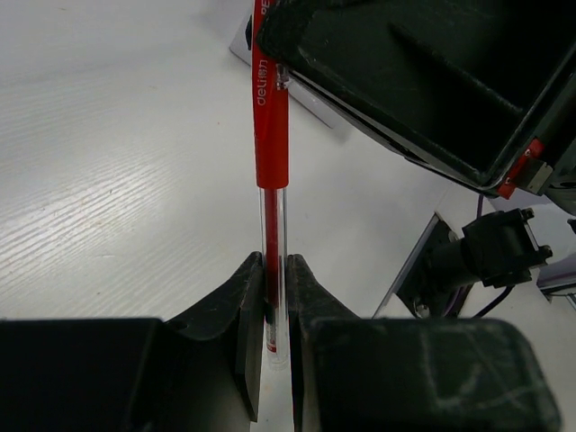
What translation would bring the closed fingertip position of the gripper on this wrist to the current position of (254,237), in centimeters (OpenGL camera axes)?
(-3.1, 0.0, -21.2)

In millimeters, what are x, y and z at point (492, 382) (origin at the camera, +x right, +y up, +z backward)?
(18, -14, -31)

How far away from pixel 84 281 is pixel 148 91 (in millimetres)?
202

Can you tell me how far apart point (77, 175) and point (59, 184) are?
0.02m

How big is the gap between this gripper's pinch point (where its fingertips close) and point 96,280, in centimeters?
18.4

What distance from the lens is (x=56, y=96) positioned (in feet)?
0.98

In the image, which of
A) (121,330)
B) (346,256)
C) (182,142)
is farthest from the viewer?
(346,256)

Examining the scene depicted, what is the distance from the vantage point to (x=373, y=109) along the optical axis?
0.320 feet

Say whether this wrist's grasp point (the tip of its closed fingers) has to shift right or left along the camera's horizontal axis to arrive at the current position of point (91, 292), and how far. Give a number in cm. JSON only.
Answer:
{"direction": "left", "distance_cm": 14.2}

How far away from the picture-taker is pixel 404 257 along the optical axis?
0.49 metres

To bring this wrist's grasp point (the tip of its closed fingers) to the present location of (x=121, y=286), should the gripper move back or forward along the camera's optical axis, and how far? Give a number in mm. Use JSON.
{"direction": "forward", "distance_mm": 123}

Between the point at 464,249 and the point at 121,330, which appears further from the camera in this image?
the point at 464,249

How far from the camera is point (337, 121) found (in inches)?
19.58

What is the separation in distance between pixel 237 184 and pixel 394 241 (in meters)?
0.24

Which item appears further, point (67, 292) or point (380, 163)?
point (380, 163)

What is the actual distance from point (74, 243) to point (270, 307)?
20.6 cm

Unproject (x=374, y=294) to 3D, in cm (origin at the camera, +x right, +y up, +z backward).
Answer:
(10.3, -9.0, -43.0)

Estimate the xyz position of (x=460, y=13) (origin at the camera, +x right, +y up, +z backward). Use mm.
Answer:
(47, 57, -96)

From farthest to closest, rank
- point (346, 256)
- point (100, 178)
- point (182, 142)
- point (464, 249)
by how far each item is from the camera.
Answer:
point (464, 249), point (346, 256), point (182, 142), point (100, 178)

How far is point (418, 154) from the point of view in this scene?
11.0cm

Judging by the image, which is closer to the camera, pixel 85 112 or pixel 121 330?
pixel 121 330

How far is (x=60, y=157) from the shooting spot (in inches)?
11.14

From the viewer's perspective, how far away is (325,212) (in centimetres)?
43.5

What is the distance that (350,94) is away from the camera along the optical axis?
0.310 ft

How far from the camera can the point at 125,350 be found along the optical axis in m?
0.04

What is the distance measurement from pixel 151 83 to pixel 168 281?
209 mm

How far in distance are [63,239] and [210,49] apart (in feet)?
0.95
